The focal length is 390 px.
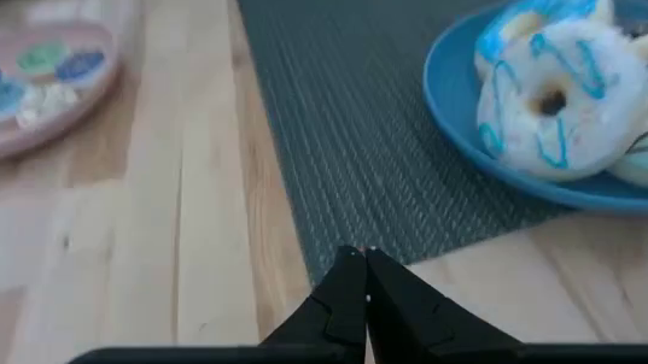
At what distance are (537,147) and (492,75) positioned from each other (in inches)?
2.04

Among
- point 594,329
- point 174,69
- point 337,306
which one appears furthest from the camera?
point 174,69

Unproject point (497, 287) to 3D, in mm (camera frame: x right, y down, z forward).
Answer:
(88, 54, 196)

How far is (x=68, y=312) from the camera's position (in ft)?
0.71

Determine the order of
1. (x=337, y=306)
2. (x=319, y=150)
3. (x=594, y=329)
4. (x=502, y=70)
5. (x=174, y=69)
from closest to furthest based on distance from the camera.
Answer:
(x=337, y=306) → (x=594, y=329) → (x=502, y=70) → (x=319, y=150) → (x=174, y=69)

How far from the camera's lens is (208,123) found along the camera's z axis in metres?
0.30

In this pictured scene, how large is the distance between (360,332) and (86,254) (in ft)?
0.77

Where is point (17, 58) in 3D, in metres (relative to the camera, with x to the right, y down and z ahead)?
(-0.293, -0.118, 0.375)

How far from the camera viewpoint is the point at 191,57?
0.37 m

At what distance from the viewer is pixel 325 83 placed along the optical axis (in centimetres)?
31.7

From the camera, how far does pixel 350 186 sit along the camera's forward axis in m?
0.25

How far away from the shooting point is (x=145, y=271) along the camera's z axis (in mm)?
227

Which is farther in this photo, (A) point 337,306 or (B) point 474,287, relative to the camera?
(B) point 474,287

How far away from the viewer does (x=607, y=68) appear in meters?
0.18

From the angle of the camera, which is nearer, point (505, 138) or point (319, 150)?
point (505, 138)

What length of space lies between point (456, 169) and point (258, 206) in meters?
0.13

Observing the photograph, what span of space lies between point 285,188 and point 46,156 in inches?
7.88

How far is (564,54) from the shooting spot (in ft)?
0.62

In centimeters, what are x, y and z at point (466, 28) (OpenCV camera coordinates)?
(10.2, -11.0, 28.2)

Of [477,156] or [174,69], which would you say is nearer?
[477,156]

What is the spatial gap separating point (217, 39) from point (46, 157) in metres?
0.18

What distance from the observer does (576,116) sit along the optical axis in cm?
18.6

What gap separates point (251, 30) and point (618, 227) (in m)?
0.34
